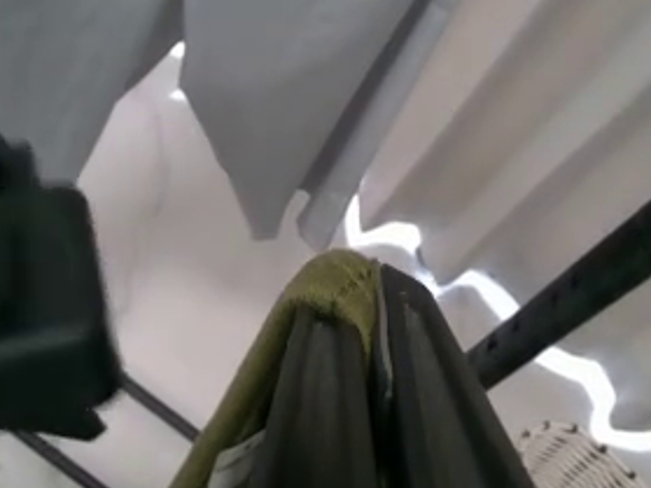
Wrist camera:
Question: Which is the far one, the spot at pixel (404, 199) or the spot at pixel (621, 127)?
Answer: the spot at pixel (404, 199)

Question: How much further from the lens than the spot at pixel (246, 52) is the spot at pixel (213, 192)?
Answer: roughly 64 cm

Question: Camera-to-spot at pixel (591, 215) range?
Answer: roughly 124 cm

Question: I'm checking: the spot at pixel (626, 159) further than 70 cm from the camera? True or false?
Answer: true

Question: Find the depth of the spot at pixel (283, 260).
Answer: roughly 128 cm

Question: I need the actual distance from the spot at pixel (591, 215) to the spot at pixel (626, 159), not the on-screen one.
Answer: roughly 12 cm

